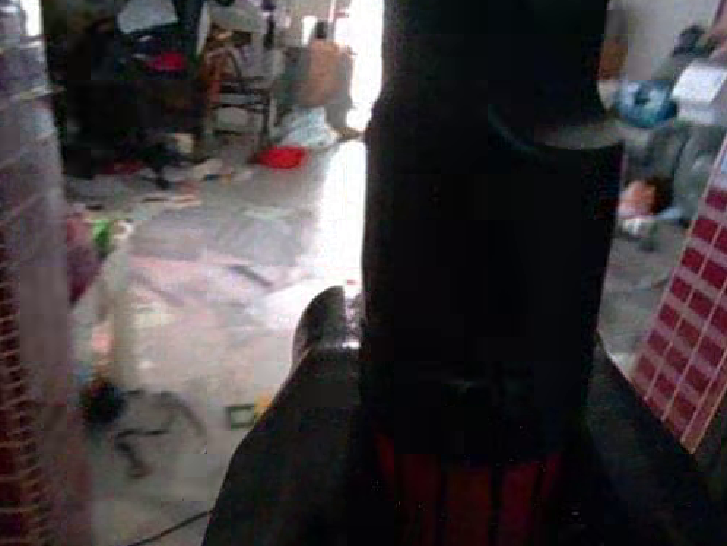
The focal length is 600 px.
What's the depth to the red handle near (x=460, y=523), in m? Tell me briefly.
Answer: In camera coordinates, the red handle near (x=460, y=523) has a depth of 0.061 m.
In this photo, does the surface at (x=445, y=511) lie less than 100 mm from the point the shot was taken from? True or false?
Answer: True
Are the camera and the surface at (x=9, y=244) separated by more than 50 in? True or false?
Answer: False
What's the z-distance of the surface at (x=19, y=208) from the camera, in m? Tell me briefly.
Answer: From where the picture was taken, the surface at (x=19, y=208) is about 0.593 m away.
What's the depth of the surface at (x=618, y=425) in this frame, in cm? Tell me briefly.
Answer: The surface at (x=618, y=425) appears at a camera distance of 6.0 cm.
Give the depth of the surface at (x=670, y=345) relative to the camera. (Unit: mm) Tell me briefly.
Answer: Along the camera's viewing axis, the surface at (x=670, y=345) is 891 mm out.
